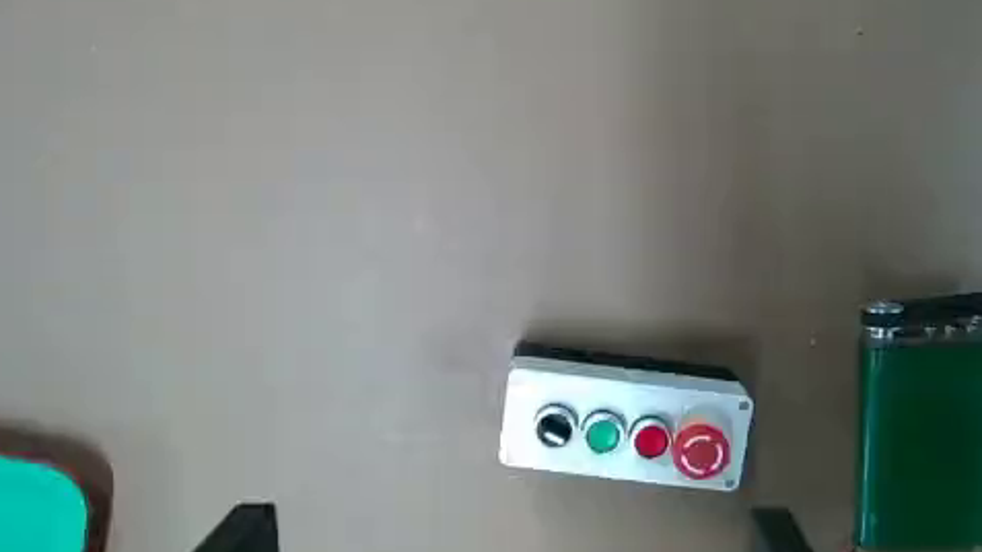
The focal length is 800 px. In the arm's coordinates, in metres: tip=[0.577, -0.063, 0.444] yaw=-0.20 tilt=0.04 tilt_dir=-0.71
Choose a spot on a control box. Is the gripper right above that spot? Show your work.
Control box: at (626, 429)
Spot straight below the gripper: (541, 242)
Offset right in the picture ≈ 0.058 m
Offset up in the picture ≈ -0.121 m
Picture right, in the arm's axes = (cos(yaw), sin(yaw)) = (cos(-0.20), sin(-0.20)) = (0.980, -0.199)
Picture up, in the arm's axes = (-sin(yaw), cos(yaw)) = (0.199, 0.980)
Move = offset right × picture right + offset up × picture up = 0.058 × (0.980, -0.199) + (-0.121) × (0.199, 0.980) = (0.033, -0.130) m
New position = tip + move = (0.577, -0.063) + (0.033, -0.130) = (0.610, -0.193) m
Length of the move = √(0.033² + (-0.130)²) = 0.134 m
Lined up (within 0.02 m)? 0.134 ≥ 0.02, so no
